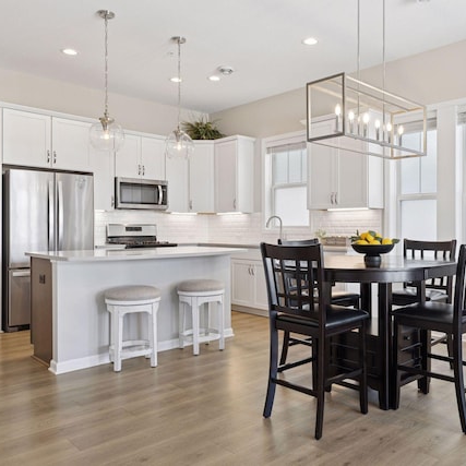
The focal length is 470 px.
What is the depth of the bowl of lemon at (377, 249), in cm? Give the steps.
Edge pixels: (350, 240), (399, 240)
True size ≈ 31.8 cm
Apparent size = 399 − 350 = 49 px
Distance from the camera = focal length × true size / apparent size = 470 × 31.8 / 49 = 305.0 cm
